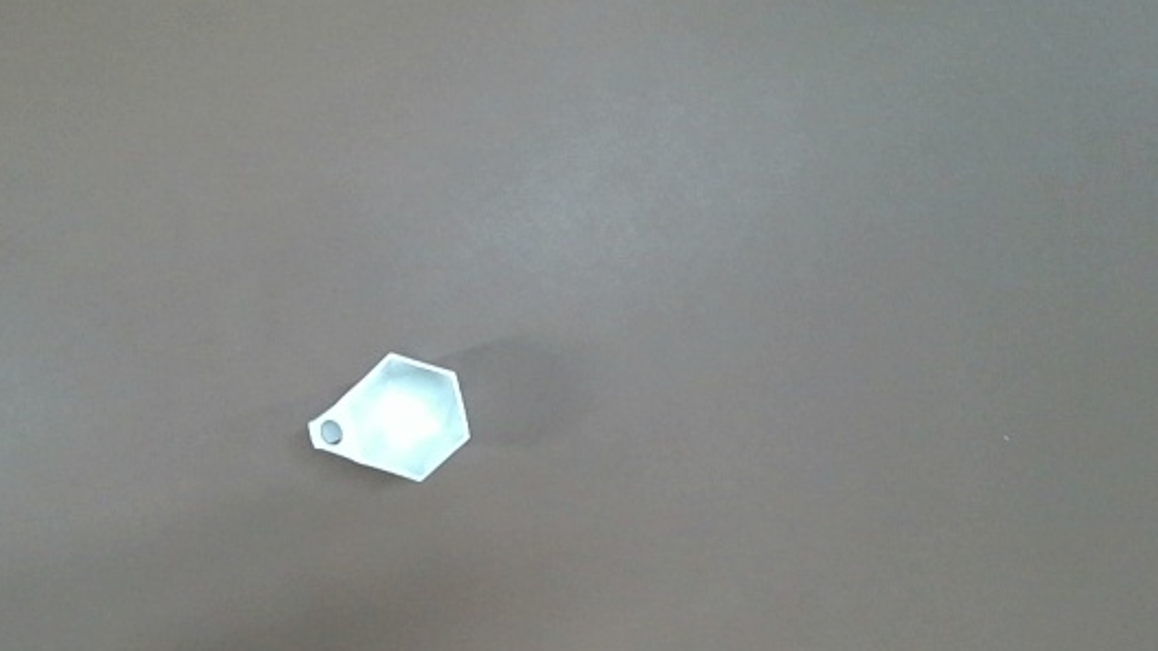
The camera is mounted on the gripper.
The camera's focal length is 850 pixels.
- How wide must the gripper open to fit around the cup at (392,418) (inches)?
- 3.9 inches
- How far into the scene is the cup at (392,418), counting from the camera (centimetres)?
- 62.6 centimetres
